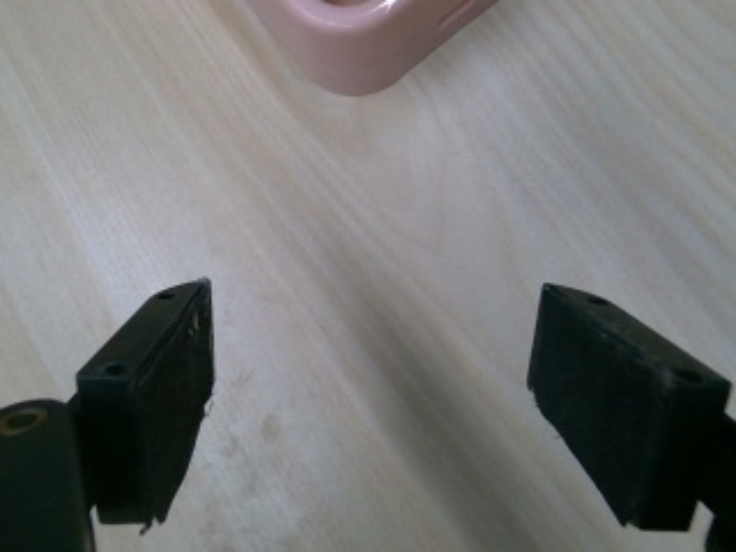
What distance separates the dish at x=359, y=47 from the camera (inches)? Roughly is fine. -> 5
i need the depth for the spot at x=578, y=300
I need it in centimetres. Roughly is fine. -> 9
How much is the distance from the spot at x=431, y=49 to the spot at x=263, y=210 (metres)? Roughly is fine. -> 0.07
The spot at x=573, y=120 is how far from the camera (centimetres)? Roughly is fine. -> 15
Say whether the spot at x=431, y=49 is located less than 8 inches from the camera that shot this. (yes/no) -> yes
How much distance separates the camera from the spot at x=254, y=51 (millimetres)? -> 164
